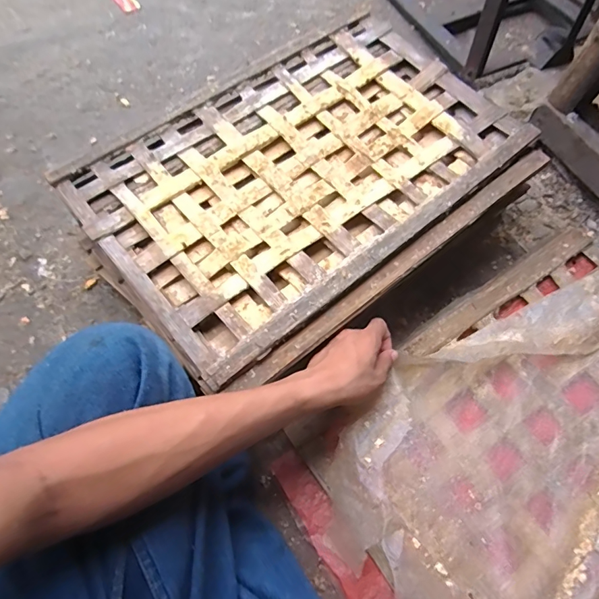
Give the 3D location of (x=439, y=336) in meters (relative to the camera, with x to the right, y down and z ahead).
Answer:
(0.183, 0.049, 0.554)

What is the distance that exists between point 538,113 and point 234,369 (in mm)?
683

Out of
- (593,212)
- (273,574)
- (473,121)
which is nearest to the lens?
(273,574)

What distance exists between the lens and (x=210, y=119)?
579 millimetres

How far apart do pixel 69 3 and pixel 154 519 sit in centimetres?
108.7

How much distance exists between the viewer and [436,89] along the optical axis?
630mm

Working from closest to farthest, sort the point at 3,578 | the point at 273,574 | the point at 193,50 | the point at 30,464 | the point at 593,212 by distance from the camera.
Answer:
1. the point at 30,464
2. the point at 3,578
3. the point at 273,574
4. the point at 593,212
5. the point at 193,50

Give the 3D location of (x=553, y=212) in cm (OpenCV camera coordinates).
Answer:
(42.5, -14.5, 70.8)

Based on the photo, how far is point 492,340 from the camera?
554mm

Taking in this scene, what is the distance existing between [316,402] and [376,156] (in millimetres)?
346

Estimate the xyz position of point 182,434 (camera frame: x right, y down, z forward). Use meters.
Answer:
(-0.090, 0.104, 0.328)

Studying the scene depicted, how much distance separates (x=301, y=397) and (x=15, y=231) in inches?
22.54

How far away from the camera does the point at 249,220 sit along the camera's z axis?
1.702 ft

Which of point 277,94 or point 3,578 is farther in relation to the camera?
point 277,94

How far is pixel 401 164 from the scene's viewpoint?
567 millimetres

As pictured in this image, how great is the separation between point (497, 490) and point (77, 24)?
1146 mm

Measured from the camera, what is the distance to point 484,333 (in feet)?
1.843

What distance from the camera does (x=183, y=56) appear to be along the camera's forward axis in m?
0.874

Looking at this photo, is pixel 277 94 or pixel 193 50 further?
pixel 193 50

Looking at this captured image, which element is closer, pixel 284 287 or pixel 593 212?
pixel 284 287

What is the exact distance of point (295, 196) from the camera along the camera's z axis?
20.88 inches

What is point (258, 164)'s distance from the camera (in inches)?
21.84

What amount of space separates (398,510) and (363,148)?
44.0 centimetres
